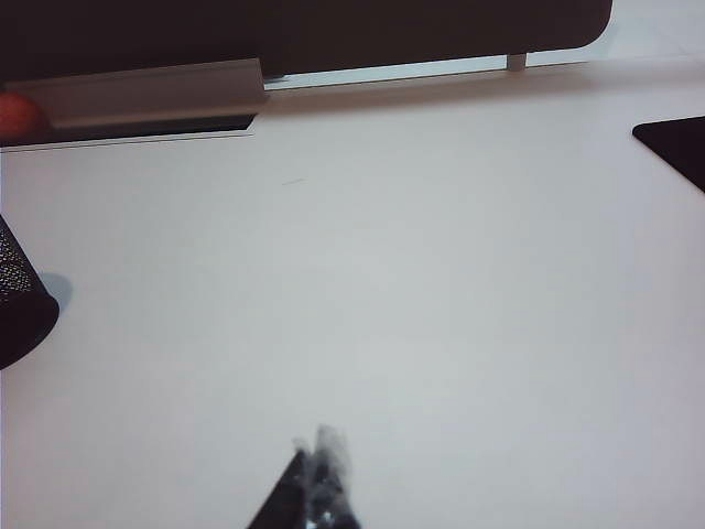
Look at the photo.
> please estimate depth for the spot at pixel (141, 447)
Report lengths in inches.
9.8 inches
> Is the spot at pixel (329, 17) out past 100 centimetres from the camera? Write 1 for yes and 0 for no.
0
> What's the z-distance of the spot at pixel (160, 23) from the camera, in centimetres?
64.3 centimetres
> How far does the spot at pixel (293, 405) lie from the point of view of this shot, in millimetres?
258 millimetres
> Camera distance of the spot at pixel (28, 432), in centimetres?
26.4 centimetres
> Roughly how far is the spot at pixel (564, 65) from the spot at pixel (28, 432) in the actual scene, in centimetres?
66.6 centimetres
